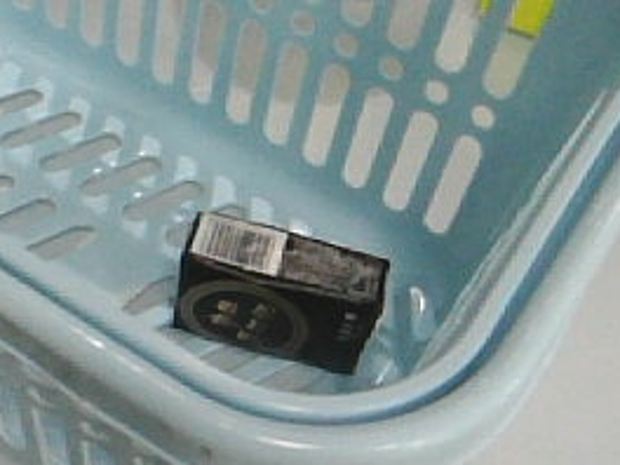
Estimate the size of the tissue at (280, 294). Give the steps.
Physical size ≈ 7.2 cm
Opposite edges: (180, 265), (376, 322)
Apparent size = √((376 - 180)² + (322 - 265)²) = 204 px
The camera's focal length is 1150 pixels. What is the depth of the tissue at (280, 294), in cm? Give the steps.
Depth = focal length · physical size / apparent size = 1150 · 7.2 / 204 = 40.6 cm
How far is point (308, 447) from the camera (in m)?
0.231
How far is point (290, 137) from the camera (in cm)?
47.2
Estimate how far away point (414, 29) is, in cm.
40.3
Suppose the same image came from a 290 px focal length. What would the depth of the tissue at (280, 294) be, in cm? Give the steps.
Depth = focal length · physical size / apparent size = 290 · 7.2 / 204 = 10.2 cm
